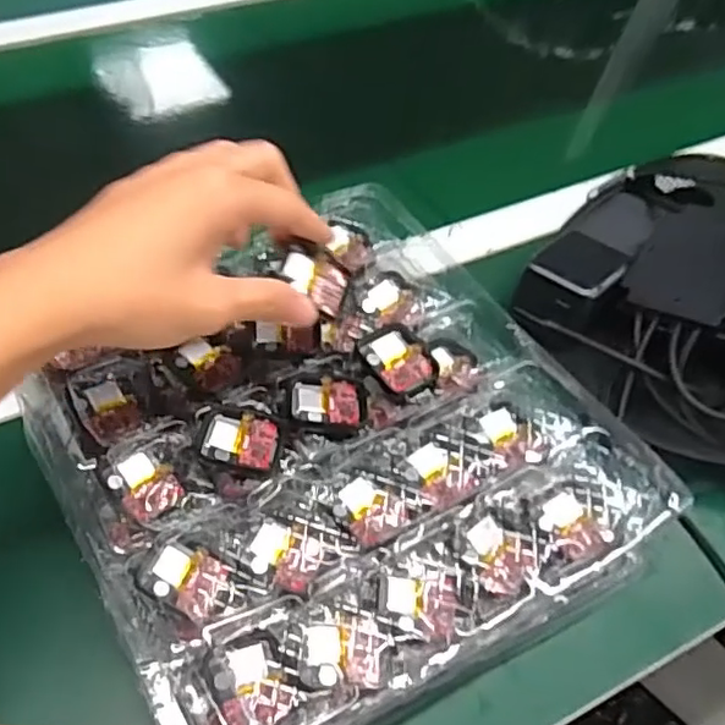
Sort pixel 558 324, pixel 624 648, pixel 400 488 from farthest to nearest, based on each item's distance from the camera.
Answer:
pixel 558 324 → pixel 624 648 → pixel 400 488

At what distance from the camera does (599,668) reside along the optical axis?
15.41 inches

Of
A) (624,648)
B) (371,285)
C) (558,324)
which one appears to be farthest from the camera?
(558,324)

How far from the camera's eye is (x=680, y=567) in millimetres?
448

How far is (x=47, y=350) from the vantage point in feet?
0.873

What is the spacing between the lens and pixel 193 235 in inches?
11.81

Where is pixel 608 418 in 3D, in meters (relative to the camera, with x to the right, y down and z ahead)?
(0.129, 0.034, 0.414)

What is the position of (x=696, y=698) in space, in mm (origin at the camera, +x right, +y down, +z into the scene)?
(503, 527, 1146)

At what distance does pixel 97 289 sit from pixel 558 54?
4.168ft

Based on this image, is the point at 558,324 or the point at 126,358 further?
the point at 558,324

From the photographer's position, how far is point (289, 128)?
4.374ft

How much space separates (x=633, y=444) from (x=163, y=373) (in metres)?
0.257

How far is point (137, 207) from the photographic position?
0.938 feet

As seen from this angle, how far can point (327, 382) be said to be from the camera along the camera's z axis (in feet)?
1.287

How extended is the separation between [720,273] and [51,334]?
419mm

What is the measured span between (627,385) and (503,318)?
101 millimetres

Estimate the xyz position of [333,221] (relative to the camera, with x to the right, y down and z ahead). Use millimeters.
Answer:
(-25, -92, 490)

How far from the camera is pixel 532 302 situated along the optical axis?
51.6cm

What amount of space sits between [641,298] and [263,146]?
28.0 cm

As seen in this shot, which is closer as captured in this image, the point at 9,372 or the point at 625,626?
the point at 9,372

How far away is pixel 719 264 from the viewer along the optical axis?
509 mm

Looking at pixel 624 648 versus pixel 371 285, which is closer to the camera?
pixel 624 648
